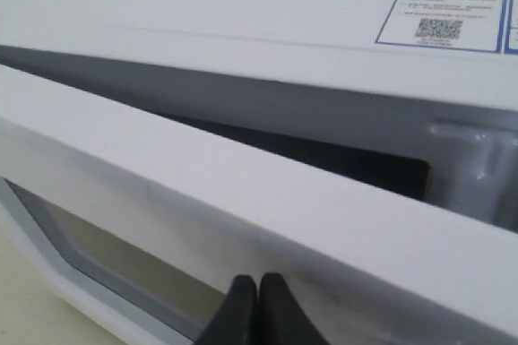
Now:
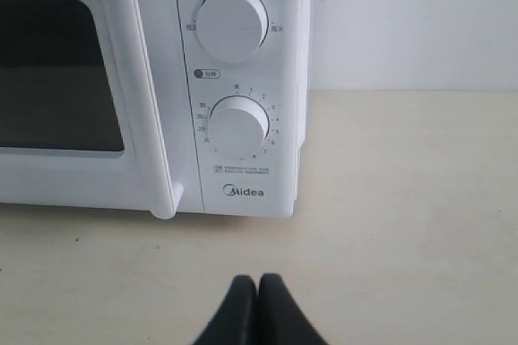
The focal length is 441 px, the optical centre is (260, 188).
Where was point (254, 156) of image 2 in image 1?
out of view
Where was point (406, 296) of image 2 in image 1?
out of view
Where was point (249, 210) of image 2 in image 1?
out of view
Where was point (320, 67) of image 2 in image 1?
out of view
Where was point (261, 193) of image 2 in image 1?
out of view
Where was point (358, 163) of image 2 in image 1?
out of view
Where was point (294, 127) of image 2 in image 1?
out of view
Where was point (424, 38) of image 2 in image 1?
out of view
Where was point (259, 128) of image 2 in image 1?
out of view
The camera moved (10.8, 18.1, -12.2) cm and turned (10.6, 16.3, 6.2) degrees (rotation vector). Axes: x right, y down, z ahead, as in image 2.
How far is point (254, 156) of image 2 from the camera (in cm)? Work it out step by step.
Same point in image 1: out of view, so can't triangulate
Depth ≈ 34.5 cm
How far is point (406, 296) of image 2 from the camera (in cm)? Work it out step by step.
Same point in image 1: out of view, so can't triangulate
Depth ≈ 33.2 cm
